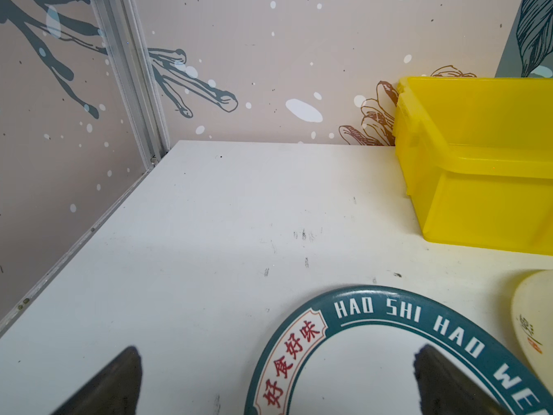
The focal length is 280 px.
A straight line from the teal-rimmed plate @ (395,309) to the point at (135,401) would be 0.19 metres long.
The teal-rimmed plate @ (395,309) sits 0.22 metres from the camera.
In the real scene, the point at (320,203) and the point at (548,218) are separated by 0.21 metres, point to point.
